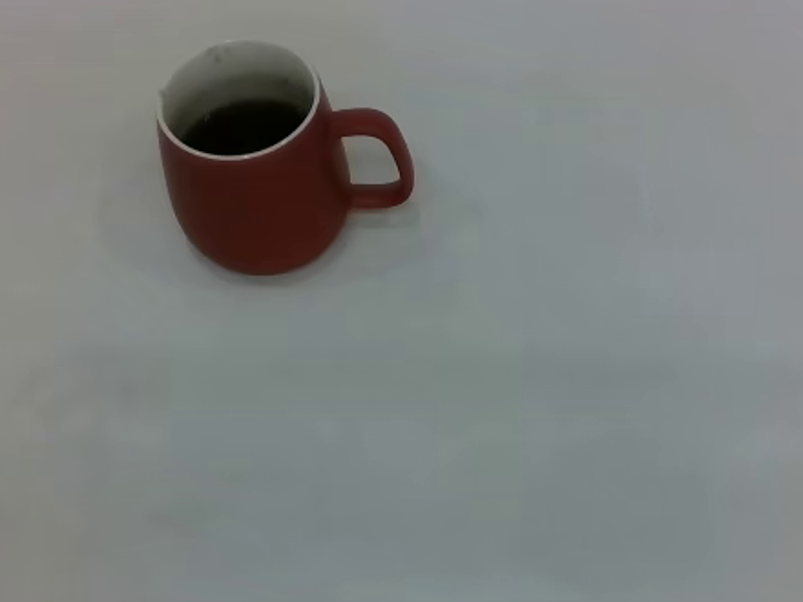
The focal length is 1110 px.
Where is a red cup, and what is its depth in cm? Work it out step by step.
Location: (261, 210)
Edge pixels: (207, 49), (330, 241)
Span in the image = sqrt((330 - 207)**2 + (241 - 49)**2) = 228 px
True span ~ 11.5 cm
Depth = focal length * true span / span in the image = 1110 * 11.5 / 228 = 56.0 cm
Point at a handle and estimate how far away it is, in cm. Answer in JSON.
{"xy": [351, 123], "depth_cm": 57.2}
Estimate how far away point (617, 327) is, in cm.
57.6
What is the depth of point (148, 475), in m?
0.542
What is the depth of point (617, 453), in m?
0.540
